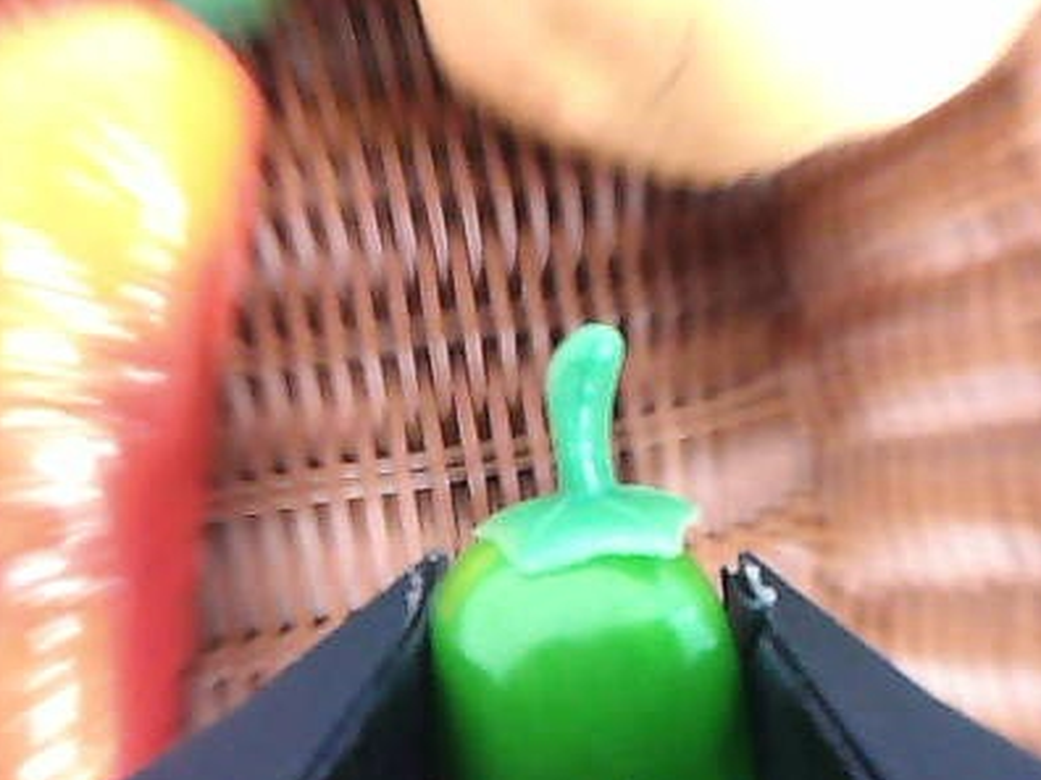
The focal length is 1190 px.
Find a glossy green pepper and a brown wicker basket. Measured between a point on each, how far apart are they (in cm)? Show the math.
Glossy green pepper: at (598, 760), depth ~ 9.9 cm
Brown wicker basket: at (924, 366), depth ~ 17.3 cm
Offset in the image plane ~ 5.8 cm
Depth offset = 17.3 - 9.9 = 7.4 cm
Total distance = sqrt(offset in the image plane**2 + depth offset**2) = sqrt(5.8**2 + 7.4**2) = 9.4 cm
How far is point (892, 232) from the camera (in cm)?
17.5
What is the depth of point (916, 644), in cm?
17.9
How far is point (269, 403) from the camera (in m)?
0.189
